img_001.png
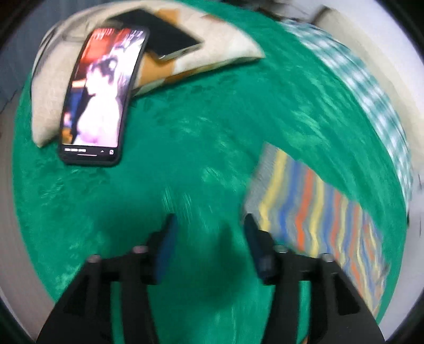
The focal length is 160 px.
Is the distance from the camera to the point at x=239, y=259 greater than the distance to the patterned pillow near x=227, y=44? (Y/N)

N

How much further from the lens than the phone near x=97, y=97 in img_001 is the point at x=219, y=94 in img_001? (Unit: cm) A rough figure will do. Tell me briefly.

Something like 8 cm.

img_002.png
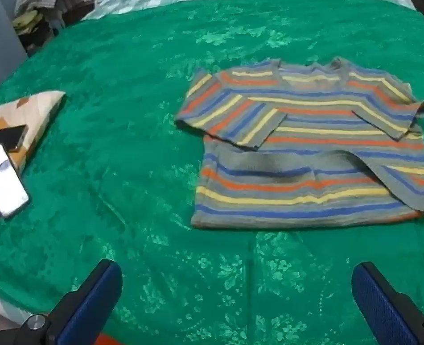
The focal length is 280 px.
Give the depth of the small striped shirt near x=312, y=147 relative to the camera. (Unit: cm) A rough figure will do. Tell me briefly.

About 41 cm from the camera.

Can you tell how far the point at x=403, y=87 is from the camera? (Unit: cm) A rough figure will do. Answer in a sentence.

That's 46 cm.

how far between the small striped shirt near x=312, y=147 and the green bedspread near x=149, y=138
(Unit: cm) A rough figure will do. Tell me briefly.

Estimated: 28 cm.

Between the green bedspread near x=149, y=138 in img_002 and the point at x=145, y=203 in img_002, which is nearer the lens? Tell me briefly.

Should be the point at x=145, y=203 in img_002.

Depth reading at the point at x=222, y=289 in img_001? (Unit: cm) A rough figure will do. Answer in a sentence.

The point at x=222, y=289 in img_001 sits about 13 cm away.

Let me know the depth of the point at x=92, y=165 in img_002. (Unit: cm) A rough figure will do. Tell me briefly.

Estimated at 46 cm.

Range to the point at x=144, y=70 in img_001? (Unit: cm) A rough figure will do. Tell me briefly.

About 14 cm.

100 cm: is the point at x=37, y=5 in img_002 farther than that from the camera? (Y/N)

Y

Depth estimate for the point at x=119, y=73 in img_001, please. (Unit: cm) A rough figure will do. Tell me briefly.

12 cm.

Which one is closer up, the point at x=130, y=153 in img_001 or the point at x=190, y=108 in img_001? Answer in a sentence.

That's the point at x=130, y=153 in img_001.

